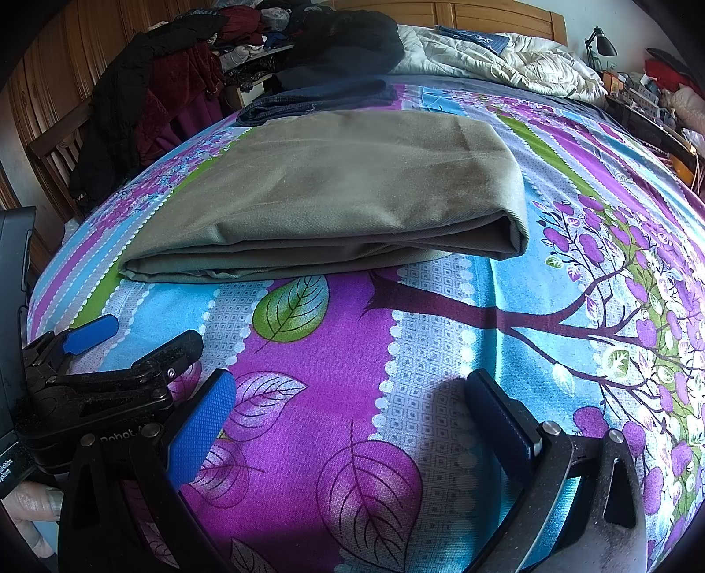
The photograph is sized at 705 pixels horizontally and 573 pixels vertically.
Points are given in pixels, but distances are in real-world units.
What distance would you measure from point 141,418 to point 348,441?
0.083 metres

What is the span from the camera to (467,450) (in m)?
0.089

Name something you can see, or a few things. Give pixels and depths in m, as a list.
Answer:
- bedsheet (441, 335): 0.127 m
- pants (335, 199): 0.142 m

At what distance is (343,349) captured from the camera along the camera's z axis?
0.129 metres

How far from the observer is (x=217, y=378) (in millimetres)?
95

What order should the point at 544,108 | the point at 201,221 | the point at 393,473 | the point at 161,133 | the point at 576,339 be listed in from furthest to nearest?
the point at 161,133 → the point at 544,108 → the point at 201,221 → the point at 576,339 → the point at 393,473

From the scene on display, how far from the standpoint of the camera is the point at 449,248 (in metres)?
0.124

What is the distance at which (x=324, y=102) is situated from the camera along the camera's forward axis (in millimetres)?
442

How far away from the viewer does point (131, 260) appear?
0.181 m

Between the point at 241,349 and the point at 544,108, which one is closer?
the point at 241,349

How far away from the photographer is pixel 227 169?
0.239 metres

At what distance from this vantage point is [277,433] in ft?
0.339

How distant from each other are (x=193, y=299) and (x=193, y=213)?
73 mm

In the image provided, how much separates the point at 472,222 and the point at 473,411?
7.9 cm

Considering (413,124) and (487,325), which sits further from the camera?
(413,124)

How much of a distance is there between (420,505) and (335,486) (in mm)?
34

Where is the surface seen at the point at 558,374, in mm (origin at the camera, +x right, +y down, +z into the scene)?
(102, 39, 100)

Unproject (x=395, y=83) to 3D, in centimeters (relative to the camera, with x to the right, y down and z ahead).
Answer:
(13.9, -65.8, 64.2)
